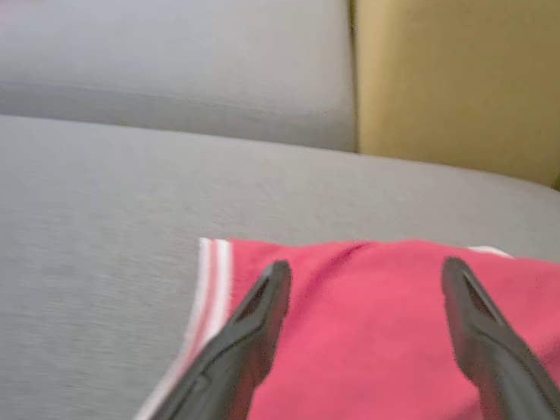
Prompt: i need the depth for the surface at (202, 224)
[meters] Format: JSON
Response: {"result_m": 0.307}

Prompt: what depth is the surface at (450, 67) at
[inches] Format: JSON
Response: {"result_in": 16.0}

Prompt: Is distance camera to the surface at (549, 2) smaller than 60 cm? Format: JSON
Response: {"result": true}

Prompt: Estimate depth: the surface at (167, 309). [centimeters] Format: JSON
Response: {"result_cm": 24.2}

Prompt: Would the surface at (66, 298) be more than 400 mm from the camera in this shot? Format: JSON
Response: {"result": false}

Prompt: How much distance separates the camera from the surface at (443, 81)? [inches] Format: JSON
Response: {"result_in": 16.4}

